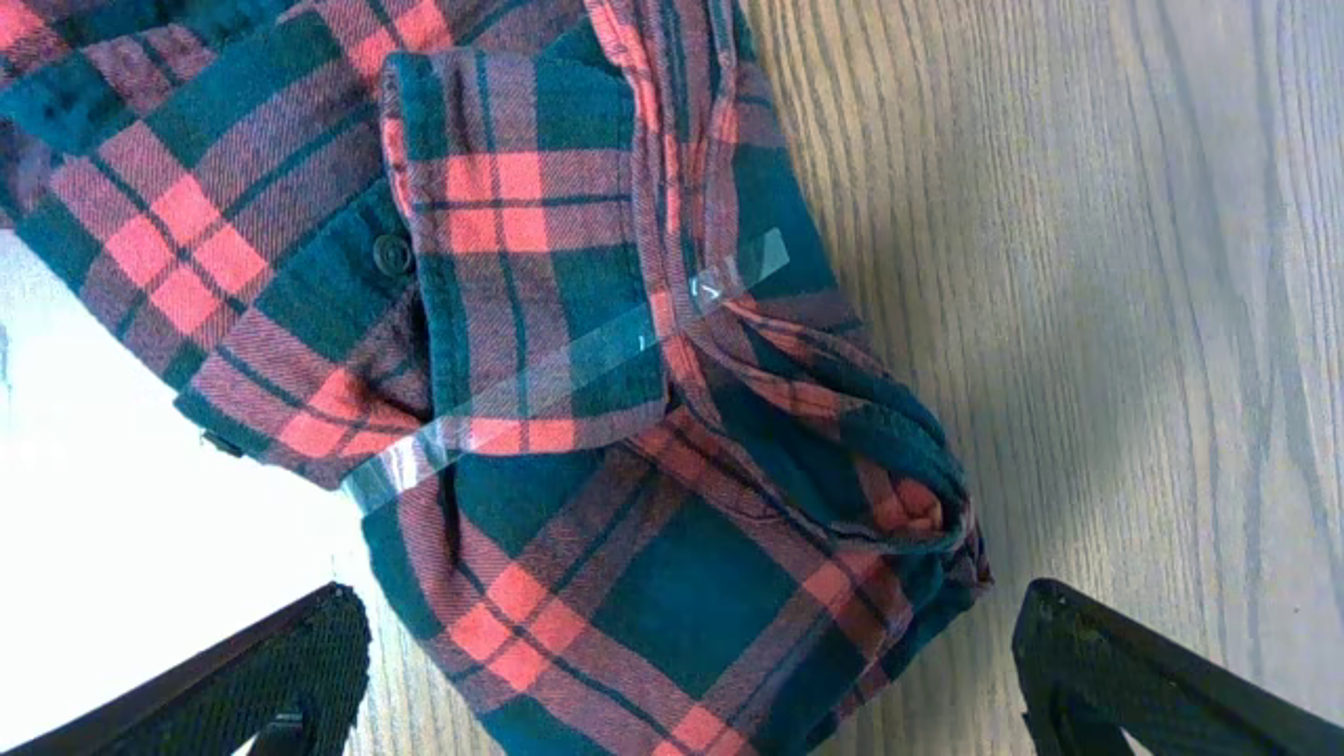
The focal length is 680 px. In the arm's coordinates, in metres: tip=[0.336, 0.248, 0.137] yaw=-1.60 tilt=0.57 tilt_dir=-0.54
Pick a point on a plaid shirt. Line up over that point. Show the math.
Plaid shirt: at (679, 565)
Going straight down, the gripper lands at: (563, 508)
Offset right in the image ≈ 0.036 m
Offset up in the image ≈ -0.019 m
Image right, in the arm's axes = (cos(yaw), sin(yaw)) = (cos(-1.60), sin(-1.60)) = (-0.029, -1.000)
Image up, in the arm's axes = (-sin(yaw), cos(yaw)) = (1.000, -0.029)
Move = offset right × image right + offset up × image up = 0.036 × (-0.029, -1.000) + (-0.019) × (1.000, -0.029) = (-0.020, -0.035) m
Target = tip + move = (0.336, 0.248) + (-0.020, -0.035) = (0.316, 0.213) m
Distance to move = √((-0.020)² + (-0.035)²) = 0.040 m
Lined up already (within 0.02 m)? 0.040 ≥ 0.02, so no
